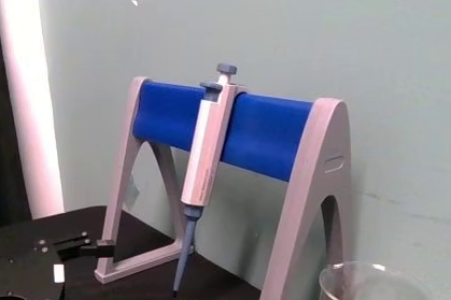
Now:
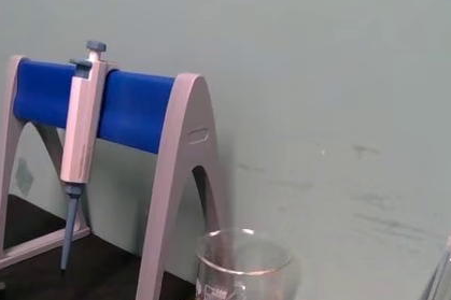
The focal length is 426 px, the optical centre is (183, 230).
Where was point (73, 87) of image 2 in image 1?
[201, 110]
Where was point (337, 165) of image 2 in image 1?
out of view
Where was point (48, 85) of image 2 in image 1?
[171, 106]
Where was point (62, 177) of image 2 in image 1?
[183, 199]
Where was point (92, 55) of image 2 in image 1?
[221, 78]
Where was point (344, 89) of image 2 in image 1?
out of view
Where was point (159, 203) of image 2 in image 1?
[287, 233]
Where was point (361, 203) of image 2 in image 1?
out of view
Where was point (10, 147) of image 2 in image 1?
[127, 165]
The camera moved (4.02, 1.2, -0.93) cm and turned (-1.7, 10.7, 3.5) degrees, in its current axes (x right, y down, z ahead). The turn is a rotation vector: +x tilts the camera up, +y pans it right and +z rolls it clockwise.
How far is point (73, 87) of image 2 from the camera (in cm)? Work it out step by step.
Same point in image 1: (201, 110)
Lens distortion: small
With the camera's turn undone = (201, 110) rotated by (1.7, -10.7, -3.5) degrees = (113, 96)
Disparity in x = 113 - 73 = 40 px
Pixels from centre = 113 - 183 = -70 px
Depth = (focal length * move right - pixels from centre * move ahead) / disparity = (426 * 4.02 - (-70) * (-0.93)) / 40 = (1712.52 - 65.1) / 40 = 1647.42 / 40 = 41.2 cm
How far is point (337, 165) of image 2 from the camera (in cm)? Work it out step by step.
Same point in image 1: out of view, so can't triangulate
Estimated depth: about 38.5 cm
